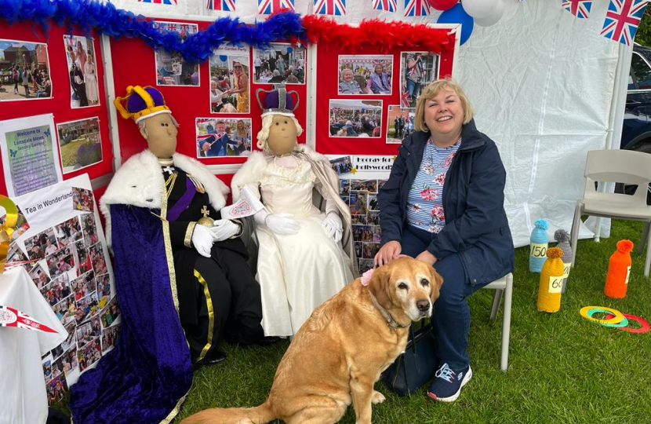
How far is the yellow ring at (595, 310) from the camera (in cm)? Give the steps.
Endpoints: (579, 310), (623, 320)
Real size ~ 34.4 cm
Size in pixels = sqrt((623 - 579)**2 + (320 - 310)**2) = 45 px
Focal length ~ 510 px
Depth = focal length * real size / size in pixels = 510 * 34.4 / 45 = 389.9 cm
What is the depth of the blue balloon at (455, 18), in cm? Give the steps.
Endpoints: (442, 11), (469, 37)
Real size ~ 28.5 cm
Size in pixels = sqrt((469 - 442)**2 + (37 - 11)**2) = 37 px
Depth = focal length * real size / size in pixels = 510 * 28.5 / 37 = 392.8 cm
